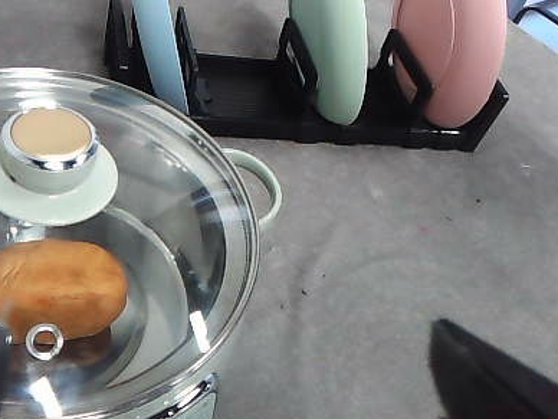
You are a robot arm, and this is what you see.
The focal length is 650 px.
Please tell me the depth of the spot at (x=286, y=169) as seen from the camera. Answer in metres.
0.649 metres
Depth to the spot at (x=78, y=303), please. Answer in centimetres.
37.8 centimetres
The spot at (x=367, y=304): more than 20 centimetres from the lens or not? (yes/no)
yes
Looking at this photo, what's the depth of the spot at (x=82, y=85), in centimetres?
43.4 centimetres
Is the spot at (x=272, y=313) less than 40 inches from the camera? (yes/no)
yes
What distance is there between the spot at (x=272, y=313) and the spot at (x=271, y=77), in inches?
12.2 inches
